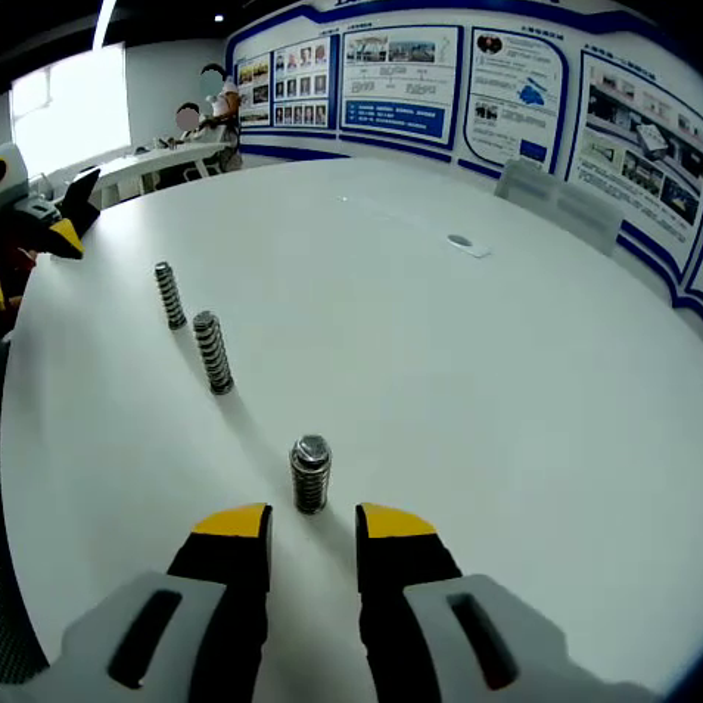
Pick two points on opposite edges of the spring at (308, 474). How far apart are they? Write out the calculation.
Actual size ≈ 1.4 cm
Edges: (292, 474), (329, 474)
Apparent size = 329 - 292 = 37 px
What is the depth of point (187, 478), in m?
0.151
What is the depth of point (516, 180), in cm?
69.5
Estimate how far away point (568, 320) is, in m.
0.277
